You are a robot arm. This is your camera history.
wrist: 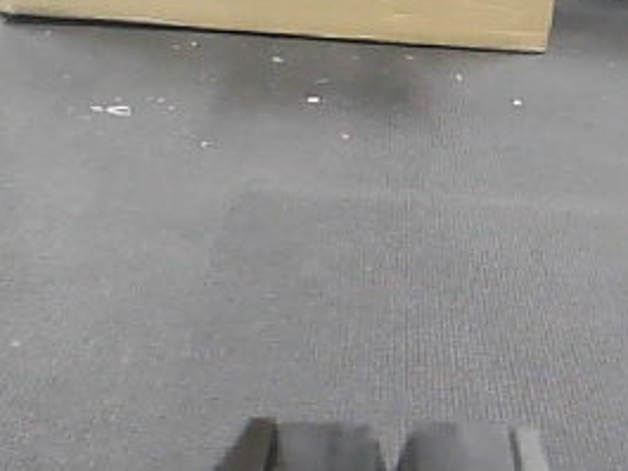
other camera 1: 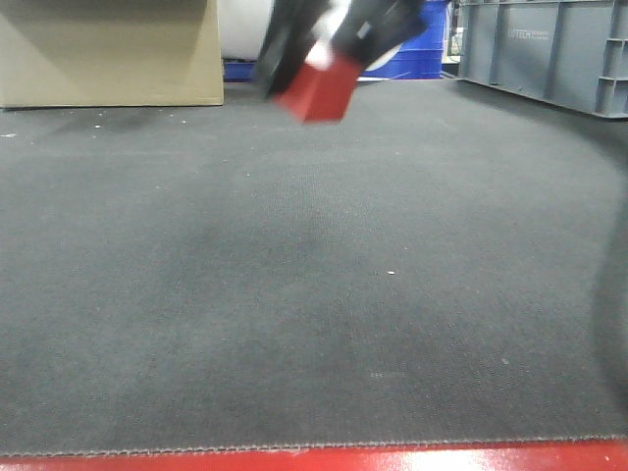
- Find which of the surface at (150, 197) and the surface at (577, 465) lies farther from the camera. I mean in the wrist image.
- the surface at (150, 197)
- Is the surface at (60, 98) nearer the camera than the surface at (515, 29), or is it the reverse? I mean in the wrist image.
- the surface at (60, 98)
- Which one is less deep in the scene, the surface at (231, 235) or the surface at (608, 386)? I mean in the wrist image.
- the surface at (608, 386)
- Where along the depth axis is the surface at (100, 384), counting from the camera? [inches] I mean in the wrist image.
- 16.3 in
